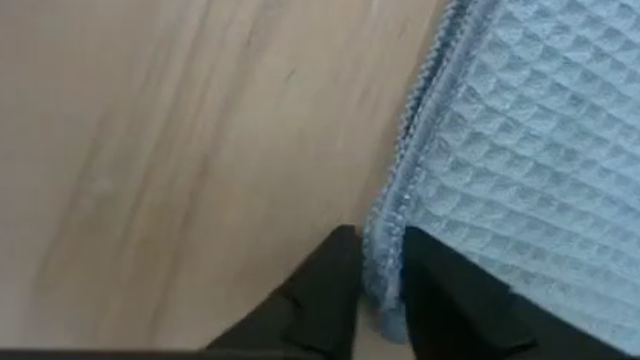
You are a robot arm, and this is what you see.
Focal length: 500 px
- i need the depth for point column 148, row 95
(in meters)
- Depth: 0.089 m.
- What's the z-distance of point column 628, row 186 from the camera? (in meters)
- Its depth is about 0.138 m.
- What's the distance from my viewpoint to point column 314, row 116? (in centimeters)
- That's 10.2 cm.
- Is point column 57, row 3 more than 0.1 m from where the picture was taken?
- No.
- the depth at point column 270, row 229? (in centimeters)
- Estimated at 10.2 cm.
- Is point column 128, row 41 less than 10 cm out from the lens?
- Yes.
